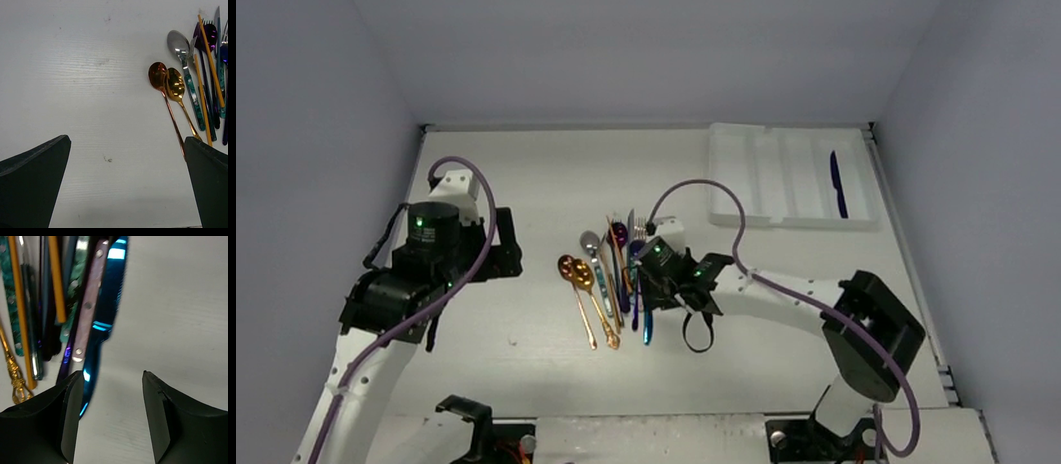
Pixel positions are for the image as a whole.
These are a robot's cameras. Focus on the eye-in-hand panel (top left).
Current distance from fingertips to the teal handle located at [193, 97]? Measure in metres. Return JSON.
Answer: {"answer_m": 0.284}
